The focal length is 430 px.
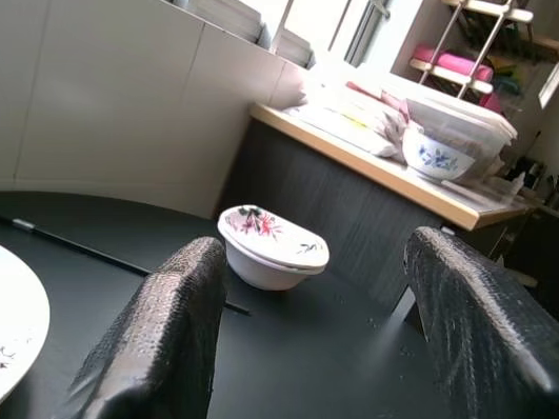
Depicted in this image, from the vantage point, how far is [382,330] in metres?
0.533

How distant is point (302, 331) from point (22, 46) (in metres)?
0.413

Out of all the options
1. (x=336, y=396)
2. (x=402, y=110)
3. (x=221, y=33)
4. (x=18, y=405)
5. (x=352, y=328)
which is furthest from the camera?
(x=402, y=110)

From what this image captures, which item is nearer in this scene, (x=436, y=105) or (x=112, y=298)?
(x=112, y=298)

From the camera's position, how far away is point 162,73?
0.579m

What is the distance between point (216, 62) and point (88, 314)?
44.1cm

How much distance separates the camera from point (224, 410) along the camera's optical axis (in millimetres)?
309

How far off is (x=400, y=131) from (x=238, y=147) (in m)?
0.292

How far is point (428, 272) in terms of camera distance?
8.9cm

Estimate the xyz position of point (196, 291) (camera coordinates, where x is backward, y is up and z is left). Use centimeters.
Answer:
(-7.5, -1.5, 1.5)

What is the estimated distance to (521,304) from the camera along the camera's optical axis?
65mm

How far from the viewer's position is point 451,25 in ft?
3.482

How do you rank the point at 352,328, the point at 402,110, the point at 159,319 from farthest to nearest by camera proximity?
the point at 402,110
the point at 352,328
the point at 159,319

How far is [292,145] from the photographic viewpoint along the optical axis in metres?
0.724

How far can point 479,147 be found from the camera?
81.5 cm

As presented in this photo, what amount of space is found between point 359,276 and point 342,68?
1.283 feet

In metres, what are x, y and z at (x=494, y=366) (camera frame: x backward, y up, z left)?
(-0.063, -0.024, -0.032)

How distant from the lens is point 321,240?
1.834 ft

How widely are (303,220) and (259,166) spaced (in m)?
0.133

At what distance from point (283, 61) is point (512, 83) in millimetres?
770

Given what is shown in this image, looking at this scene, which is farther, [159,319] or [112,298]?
[112,298]

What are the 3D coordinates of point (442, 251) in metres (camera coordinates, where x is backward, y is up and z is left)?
(-0.084, -0.008, -0.033)

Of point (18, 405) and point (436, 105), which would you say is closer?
point (18, 405)
